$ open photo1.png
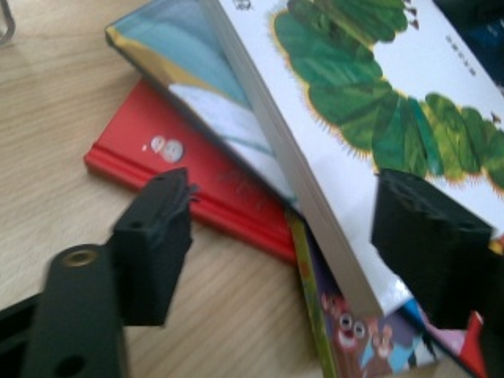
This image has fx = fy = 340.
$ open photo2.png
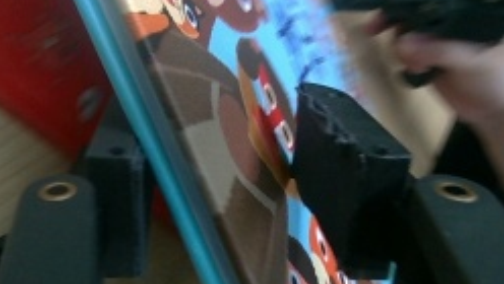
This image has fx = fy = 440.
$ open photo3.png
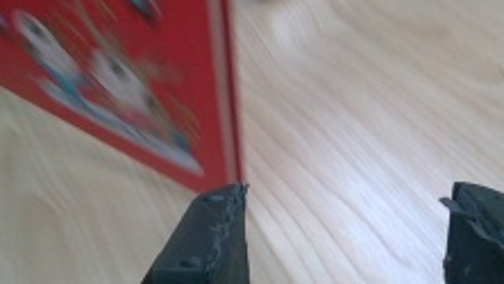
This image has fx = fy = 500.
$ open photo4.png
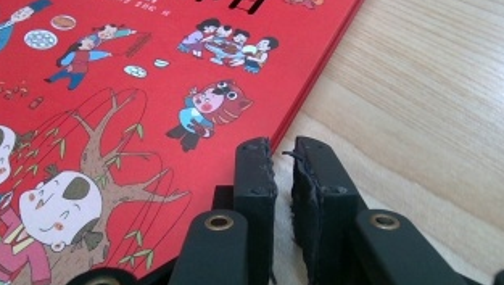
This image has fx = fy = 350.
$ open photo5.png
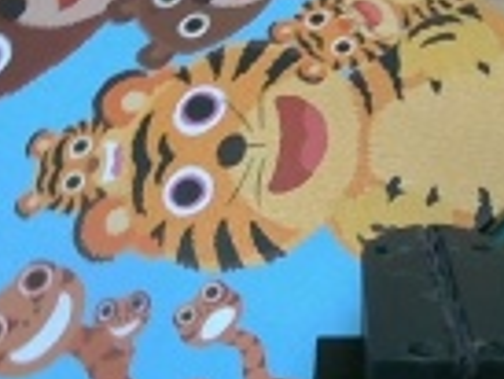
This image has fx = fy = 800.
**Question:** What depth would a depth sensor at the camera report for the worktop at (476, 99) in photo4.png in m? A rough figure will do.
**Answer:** About 0.13 meters

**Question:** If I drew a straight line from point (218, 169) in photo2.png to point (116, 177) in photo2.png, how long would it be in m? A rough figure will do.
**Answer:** About 0.02 meters

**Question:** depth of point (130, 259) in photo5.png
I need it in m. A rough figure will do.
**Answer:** About 0.10 meters

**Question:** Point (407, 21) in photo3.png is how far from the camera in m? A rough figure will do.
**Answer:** About 0.27 meters

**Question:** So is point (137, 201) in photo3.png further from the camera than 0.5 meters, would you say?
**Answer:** Nope

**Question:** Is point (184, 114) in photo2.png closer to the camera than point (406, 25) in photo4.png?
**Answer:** Yep

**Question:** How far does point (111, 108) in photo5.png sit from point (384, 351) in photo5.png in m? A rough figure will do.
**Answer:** About 0.07 meters

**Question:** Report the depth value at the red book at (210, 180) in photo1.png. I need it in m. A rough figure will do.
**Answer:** About 0.14 meters

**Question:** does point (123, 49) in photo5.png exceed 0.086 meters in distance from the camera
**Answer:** Yep

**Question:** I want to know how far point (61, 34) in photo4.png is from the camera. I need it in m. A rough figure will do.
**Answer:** About 0.14 meters

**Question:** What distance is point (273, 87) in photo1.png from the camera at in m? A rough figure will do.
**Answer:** About 0.13 meters

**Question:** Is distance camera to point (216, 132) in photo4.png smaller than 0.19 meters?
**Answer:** Yep

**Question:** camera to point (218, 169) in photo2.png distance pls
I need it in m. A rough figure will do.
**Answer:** About 0.09 meters

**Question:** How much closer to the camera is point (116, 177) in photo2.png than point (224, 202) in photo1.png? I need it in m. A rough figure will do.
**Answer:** 0.06 meters

